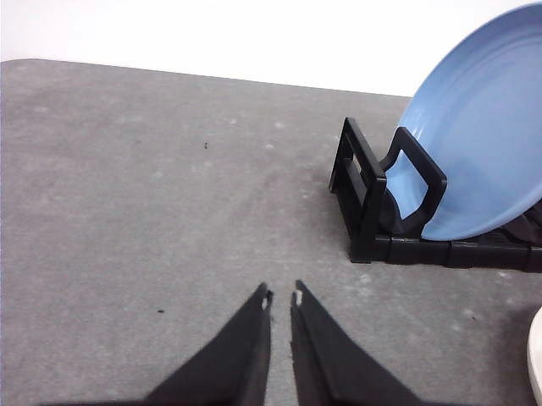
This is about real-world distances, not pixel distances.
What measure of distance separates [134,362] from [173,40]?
0.58 metres

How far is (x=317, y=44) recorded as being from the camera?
26.43 inches

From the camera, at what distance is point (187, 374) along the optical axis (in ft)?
0.25

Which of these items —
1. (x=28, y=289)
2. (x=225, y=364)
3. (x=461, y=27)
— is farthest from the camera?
(x=461, y=27)

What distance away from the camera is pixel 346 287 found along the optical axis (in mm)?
290

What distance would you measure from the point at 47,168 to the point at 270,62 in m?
0.43

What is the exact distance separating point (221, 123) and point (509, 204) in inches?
14.59

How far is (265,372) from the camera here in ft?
0.35

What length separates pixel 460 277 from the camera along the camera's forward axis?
12.48 inches

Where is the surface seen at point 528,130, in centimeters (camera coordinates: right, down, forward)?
(17.9, -5.2, 28.1)

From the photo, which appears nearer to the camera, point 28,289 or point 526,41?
point 28,289

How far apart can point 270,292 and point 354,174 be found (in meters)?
0.14

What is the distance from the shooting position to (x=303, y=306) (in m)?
0.11

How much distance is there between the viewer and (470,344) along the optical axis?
259 millimetres

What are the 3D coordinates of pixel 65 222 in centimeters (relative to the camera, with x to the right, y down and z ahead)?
(-17.5, 1.6, 31.2)

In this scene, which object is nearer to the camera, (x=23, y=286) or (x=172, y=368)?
(x=172, y=368)

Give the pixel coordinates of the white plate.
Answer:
[535,356]

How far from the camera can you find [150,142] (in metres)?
0.45
